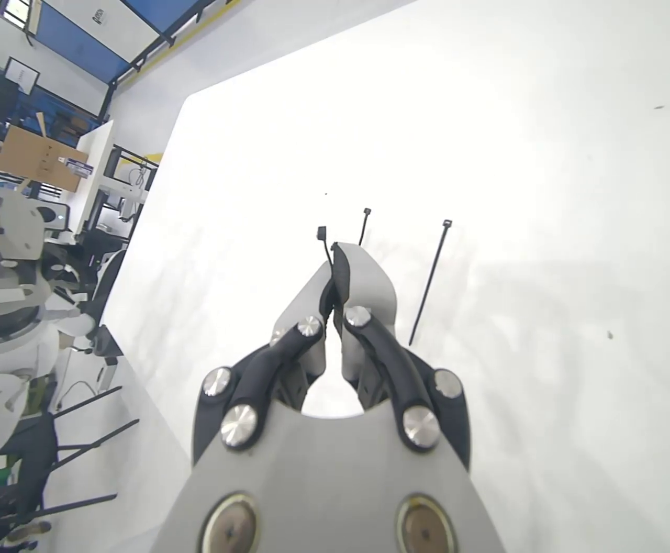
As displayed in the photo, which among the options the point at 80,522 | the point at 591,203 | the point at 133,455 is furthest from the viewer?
the point at 80,522

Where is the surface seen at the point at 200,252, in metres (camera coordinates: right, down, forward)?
(-0.229, -0.021, 0.387)

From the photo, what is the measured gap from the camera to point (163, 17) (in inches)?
93.44

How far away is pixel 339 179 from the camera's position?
0.849 feet

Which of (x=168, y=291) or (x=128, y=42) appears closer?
(x=168, y=291)

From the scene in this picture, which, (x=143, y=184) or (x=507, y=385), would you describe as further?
(x=143, y=184)

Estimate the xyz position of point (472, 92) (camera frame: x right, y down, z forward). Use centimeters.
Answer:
(11.2, -14.3, 19.7)

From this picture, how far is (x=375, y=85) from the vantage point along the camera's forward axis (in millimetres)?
255

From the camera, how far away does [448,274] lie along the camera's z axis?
0.184 metres

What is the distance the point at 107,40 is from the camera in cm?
279.6

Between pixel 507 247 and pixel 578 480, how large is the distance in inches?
5.35

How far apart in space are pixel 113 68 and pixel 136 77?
2.325 feet

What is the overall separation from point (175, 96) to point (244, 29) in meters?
1.046

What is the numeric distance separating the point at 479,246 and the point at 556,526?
165 millimetres

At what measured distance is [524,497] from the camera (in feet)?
0.443

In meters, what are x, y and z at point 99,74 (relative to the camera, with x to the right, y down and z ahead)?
(-3.566, -2.817, 3.418)

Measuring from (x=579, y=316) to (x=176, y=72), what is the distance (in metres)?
3.493

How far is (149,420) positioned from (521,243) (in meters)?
2.592

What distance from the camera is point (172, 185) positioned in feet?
1.642

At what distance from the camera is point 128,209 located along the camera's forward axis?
2451 millimetres

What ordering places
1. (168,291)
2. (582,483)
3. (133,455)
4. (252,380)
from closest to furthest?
(252,380)
(582,483)
(168,291)
(133,455)

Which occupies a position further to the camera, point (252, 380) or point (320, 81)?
point (320, 81)

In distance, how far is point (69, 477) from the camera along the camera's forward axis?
2.362 metres
